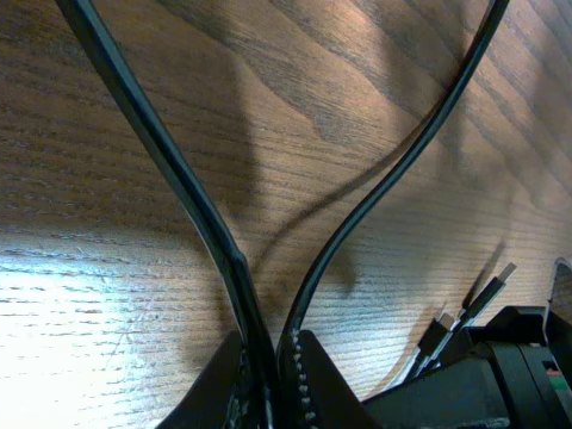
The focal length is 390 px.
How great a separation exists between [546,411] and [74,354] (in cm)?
13.1

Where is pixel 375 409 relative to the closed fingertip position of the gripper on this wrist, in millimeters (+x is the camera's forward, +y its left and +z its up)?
(16, -30, -22)

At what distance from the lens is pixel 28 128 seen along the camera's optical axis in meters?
0.075

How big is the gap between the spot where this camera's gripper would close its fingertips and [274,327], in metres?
0.048

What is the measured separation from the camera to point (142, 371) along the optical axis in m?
0.115

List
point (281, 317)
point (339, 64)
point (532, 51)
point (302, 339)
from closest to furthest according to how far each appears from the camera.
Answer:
point (302, 339), point (339, 64), point (281, 317), point (532, 51)

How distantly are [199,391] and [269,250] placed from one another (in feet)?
0.217

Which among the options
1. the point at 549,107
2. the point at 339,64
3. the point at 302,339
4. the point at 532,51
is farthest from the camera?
the point at 549,107

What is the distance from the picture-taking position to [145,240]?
0.100 m

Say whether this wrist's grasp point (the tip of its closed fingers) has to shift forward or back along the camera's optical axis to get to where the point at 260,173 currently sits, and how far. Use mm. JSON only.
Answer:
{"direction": "forward", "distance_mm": 17}

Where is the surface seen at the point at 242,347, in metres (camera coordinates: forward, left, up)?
(0.086, 0.010, -0.030)

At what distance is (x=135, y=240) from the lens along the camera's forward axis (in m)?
0.098

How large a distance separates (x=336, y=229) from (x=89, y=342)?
86 mm

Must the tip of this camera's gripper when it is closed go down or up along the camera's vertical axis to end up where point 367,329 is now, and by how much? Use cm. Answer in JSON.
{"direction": "down", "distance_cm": 2.0}

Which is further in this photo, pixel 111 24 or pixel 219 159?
pixel 219 159

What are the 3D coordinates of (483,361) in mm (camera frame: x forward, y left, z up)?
(117, -59, -44)

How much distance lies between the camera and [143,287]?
10.5cm

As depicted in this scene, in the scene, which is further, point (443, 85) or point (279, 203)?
point (443, 85)

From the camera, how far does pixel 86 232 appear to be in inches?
3.54

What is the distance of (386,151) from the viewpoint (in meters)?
0.141

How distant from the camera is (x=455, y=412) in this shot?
10.9 cm

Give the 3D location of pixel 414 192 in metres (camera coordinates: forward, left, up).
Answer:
(0.160, -0.052, 0.009)

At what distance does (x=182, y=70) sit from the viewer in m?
0.089

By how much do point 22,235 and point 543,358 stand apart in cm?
14.7

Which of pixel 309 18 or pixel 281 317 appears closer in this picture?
pixel 309 18

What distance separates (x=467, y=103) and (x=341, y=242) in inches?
3.07

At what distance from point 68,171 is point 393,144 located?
0.346 feet
